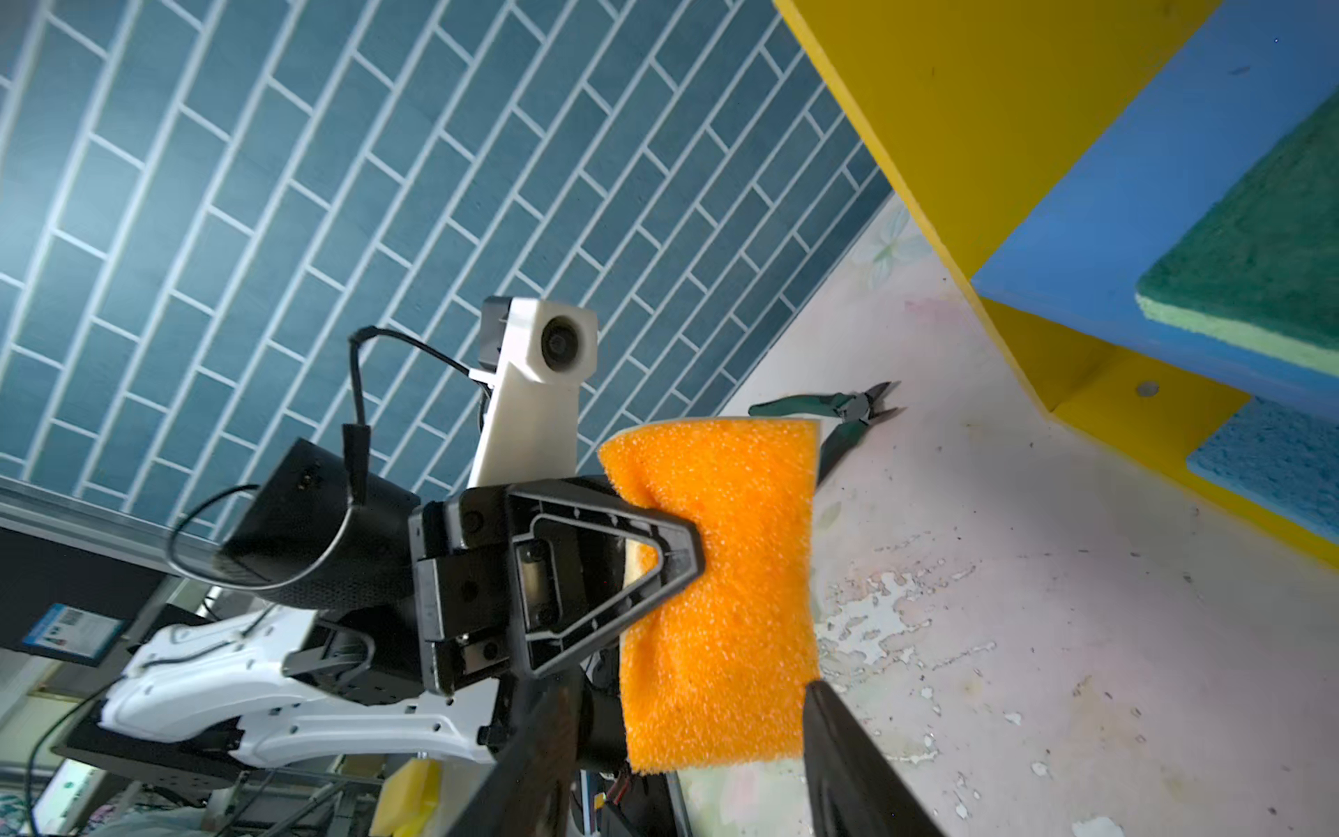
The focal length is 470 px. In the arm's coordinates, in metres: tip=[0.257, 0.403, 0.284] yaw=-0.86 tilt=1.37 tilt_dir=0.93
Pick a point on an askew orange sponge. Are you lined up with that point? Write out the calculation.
Askew orange sponge: pixel (718, 669)
Where the gripper would land, going straight down: below the picture
Gap right in the picture ≈ -0.015 m
Gap up in the picture ≈ 0.019 m
Picture right, in the arm's axes = (cos(yaw), sin(yaw)) = (cos(-0.86), sin(-0.86)) = (0.652, -0.758)
Picture up, in the arm's axes = (-sin(yaw), cos(yaw)) = (0.758, 0.652)
Move = gap right × picture right + gap up × picture up = -0.015 × (0.652, -0.758) + 0.019 × (0.758, 0.652) = (0.005, 0.024) m
New position = tip + move = (0.257, 0.403) + (0.005, 0.024) = (0.262, 0.427) m
Distance to move = √(0.005² + 0.024²) = 0.025 m
Lined up (within 0.02 m)? 0.025 ≥ 0.02, so no
